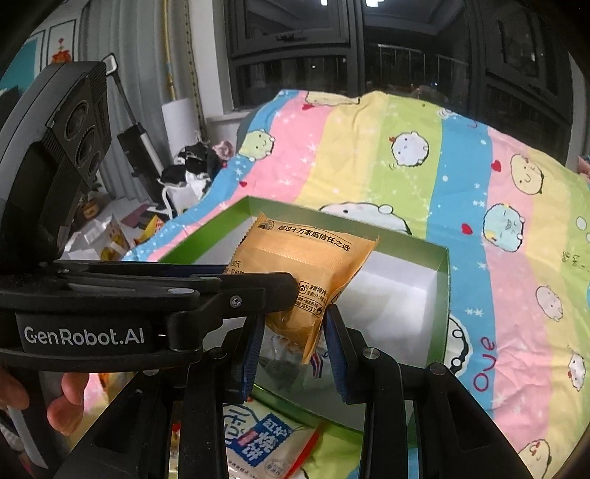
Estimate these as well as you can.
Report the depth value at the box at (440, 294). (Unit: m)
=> Around 0.179m.
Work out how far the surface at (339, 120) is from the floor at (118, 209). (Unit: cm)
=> Just about 187.3cm.
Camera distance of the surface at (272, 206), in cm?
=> Looks like 29.5cm.
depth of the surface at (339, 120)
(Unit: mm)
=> It's about 400mm away.
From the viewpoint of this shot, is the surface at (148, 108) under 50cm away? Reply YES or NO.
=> NO
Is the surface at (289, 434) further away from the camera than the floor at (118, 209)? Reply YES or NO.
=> NO
